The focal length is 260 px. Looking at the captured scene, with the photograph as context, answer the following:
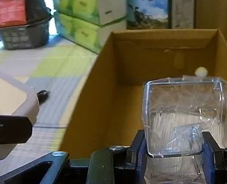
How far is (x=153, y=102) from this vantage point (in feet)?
0.530

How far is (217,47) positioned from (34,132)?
39.3 centimetres

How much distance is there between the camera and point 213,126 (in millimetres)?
144

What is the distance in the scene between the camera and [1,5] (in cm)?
72.5

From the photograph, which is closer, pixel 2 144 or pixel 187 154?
pixel 187 154

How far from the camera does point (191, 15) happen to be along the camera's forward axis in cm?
68.4

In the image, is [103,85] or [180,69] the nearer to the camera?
[103,85]

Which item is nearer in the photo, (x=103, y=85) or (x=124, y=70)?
(x=103, y=85)

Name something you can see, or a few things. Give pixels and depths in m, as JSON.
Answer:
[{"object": "cardboard box", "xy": [90, 112], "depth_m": 0.378}]

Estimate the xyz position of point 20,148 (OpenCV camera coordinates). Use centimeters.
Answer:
(-17.5, 10.3, 45.7)

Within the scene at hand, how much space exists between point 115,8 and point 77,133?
0.435 metres

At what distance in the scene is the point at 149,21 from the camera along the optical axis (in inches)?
26.73

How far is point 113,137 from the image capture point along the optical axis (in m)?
0.451

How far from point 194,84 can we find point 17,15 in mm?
702

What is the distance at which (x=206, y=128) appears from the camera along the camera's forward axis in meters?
0.143

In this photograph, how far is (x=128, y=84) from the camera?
570mm

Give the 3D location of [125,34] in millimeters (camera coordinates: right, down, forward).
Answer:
(22, -111, 503)

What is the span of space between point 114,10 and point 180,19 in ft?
0.577
